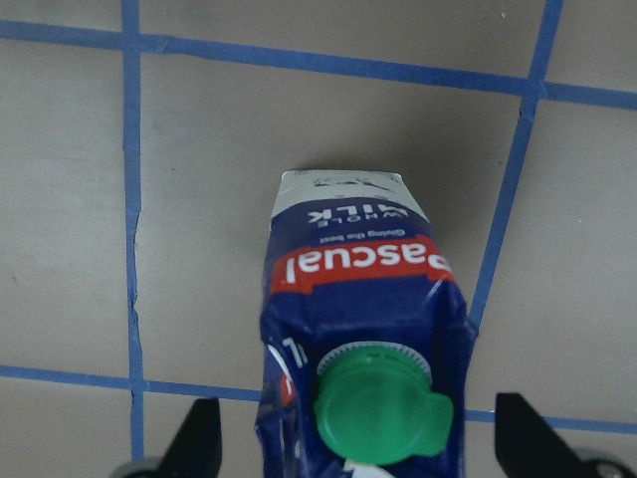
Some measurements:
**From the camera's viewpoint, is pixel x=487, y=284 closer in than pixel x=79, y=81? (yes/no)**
no

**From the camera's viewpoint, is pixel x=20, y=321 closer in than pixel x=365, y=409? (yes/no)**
no

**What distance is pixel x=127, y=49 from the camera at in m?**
0.268 m

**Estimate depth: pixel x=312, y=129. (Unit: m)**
0.283 m

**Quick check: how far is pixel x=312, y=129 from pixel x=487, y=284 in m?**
0.158 m

